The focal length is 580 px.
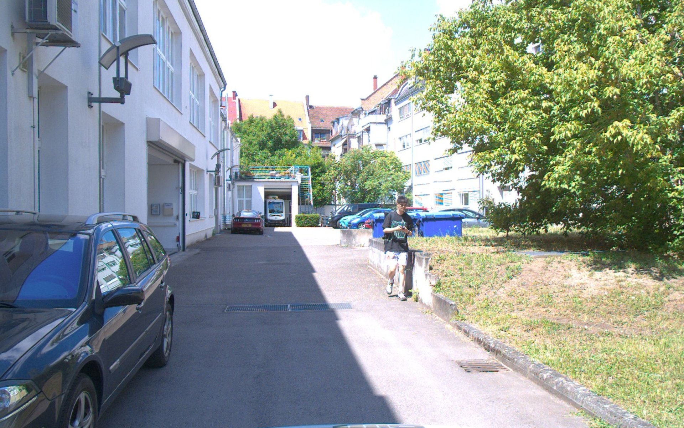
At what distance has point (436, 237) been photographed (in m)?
14.4

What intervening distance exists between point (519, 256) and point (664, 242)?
256 cm

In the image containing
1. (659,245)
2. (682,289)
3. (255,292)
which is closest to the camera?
(682,289)

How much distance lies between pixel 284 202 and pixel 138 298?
49.4 m

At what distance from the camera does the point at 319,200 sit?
6167 cm

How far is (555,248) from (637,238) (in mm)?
1412

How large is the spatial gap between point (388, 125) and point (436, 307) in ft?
190

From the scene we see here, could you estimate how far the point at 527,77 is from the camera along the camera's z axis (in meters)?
10.0

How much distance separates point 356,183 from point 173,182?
3755cm

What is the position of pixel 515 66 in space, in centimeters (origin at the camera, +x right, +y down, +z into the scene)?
(290, -237, 995)

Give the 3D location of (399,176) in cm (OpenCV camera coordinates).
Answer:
(513, -326, 5671)

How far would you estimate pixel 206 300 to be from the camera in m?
10.3

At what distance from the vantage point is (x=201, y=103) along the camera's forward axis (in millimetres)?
26942

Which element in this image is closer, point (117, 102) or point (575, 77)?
point (575, 77)

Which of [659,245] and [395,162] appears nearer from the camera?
[659,245]

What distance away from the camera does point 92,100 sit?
32.7 feet

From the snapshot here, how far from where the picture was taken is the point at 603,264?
881cm

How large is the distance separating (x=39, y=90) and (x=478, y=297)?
23.7 feet

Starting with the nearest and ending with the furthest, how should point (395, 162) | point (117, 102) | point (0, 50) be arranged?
point (0, 50), point (117, 102), point (395, 162)

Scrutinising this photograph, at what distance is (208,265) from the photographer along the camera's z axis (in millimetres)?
16391

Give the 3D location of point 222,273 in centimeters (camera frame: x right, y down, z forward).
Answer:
(-311, 148, 1431)

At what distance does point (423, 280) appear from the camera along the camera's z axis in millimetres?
9647

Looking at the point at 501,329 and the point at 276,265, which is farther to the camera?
the point at 276,265
